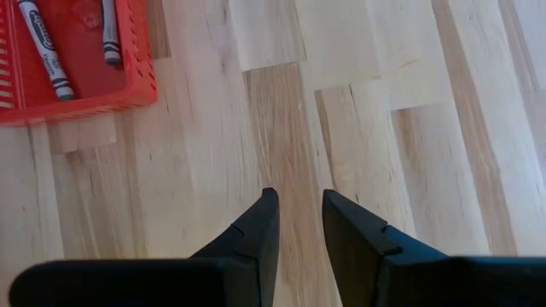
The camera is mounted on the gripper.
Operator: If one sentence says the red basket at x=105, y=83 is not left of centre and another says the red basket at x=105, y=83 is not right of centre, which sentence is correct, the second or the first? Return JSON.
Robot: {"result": "the second"}
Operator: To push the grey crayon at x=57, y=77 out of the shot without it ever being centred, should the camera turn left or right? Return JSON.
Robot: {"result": "right"}
